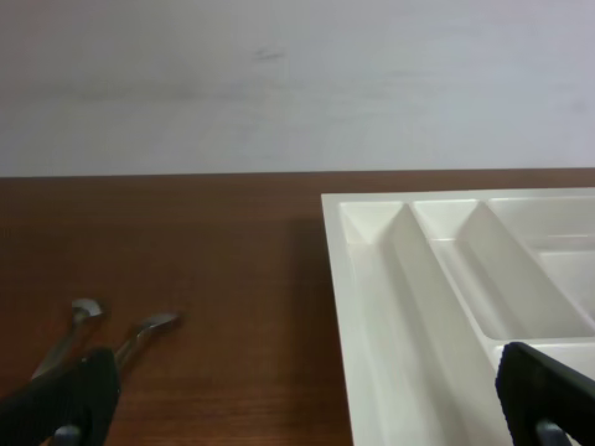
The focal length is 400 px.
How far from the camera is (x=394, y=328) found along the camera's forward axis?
0.34m

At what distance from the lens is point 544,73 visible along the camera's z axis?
1.809ft

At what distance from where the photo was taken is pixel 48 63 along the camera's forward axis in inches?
21.77

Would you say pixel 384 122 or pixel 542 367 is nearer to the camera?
pixel 542 367

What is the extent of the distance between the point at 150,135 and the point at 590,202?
1.878 feet

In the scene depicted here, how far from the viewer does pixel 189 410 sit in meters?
0.28

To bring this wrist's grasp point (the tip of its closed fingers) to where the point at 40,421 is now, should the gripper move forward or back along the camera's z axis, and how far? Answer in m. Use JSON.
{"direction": "back", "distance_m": 0.024}

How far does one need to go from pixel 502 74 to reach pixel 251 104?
0.36 meters

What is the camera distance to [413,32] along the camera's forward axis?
0.53 m

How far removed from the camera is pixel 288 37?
53.6 centimetres

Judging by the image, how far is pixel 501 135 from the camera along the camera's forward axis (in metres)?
0.59

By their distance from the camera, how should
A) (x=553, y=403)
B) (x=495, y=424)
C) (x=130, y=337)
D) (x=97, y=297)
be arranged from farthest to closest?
(x=97, y=297) > (x=130, y=337) > (x=495, y=424) > (x=553, y=403)

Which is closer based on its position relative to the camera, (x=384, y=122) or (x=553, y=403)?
(x=553, y=403)

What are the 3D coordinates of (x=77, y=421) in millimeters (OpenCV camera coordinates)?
(-45, 40, 82)

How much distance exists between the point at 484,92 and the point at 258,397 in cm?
51.1

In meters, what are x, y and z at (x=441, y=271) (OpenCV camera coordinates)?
(0.117, 0.040, 0.322)

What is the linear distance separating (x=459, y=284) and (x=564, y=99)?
0.38 m

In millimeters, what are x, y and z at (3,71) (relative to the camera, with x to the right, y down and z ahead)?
(-401, -207, 558)

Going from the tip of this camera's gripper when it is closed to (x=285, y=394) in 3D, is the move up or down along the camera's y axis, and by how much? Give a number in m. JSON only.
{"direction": "down", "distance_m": 0.087}

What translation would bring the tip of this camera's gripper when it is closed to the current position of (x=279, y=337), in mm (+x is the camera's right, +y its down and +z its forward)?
(-17, 60, 234)

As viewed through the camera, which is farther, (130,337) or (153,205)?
(153,205)

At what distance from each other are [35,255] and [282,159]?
1.107ft

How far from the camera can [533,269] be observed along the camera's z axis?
0.33 meters

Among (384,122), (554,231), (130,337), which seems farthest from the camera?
(384,122)

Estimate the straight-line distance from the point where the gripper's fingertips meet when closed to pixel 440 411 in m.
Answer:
0.22

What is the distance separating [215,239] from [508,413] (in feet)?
1.31

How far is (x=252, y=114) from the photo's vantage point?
22.89 inches
